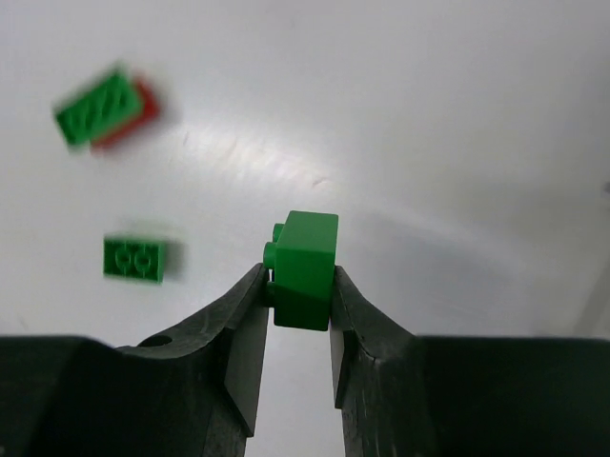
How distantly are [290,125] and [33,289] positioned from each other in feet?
0.87

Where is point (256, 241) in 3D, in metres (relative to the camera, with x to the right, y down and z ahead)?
(-0.043, 0.012, 0.288)

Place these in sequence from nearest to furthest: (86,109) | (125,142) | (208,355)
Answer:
(208,355) < (86,109) < (125,142)

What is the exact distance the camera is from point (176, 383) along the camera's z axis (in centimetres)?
5.1

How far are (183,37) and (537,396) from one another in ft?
1.05

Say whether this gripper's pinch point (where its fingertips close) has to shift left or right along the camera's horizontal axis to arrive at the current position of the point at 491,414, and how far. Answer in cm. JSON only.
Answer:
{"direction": "right", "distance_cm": 2.0}

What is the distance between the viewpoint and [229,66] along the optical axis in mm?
281

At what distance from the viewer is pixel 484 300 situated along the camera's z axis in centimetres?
26.5

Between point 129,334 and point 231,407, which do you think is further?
point 129,334

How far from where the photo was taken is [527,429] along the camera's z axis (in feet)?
0.10

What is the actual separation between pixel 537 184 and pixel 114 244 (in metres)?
0.31

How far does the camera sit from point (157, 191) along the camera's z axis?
297 millimetres

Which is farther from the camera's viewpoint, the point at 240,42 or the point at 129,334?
the point at 129,334

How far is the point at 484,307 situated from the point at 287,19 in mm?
252

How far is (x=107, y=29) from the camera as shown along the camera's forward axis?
293mm

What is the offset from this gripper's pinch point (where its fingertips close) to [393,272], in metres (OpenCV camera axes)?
(0.064, 0.015, 0.124)

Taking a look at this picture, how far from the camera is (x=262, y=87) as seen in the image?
27.8 centimetres

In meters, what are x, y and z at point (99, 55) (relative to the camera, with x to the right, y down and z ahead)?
(-0.171, -0.136, 0.296)

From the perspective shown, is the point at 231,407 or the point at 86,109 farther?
the point at 86,109

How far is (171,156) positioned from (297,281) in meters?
0.22

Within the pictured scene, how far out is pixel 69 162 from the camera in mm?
308

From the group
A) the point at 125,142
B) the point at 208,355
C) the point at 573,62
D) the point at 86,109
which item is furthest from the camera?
the point at 125,142

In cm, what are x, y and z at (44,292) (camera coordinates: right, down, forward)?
(-23.4, 5.8, 32.2)

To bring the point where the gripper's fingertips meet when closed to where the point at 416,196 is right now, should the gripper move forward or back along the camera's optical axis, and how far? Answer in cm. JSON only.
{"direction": "forward", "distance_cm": 11.8}

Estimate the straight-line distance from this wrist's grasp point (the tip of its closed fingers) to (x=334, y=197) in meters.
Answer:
0.14

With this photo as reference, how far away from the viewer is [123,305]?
12.21 inches

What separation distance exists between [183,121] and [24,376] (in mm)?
285
